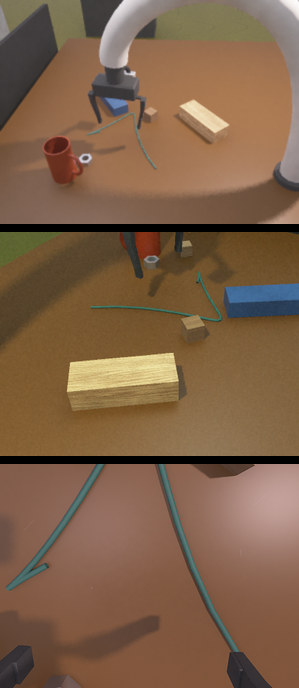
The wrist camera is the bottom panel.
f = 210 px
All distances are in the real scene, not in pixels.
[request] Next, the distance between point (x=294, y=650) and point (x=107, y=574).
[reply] 18.3cm
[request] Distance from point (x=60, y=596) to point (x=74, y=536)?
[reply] 5.6cm
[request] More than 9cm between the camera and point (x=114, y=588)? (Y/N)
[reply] Y
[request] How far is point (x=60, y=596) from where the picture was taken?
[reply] 18.9cm
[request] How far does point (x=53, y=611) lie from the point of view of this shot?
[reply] 19.4cm
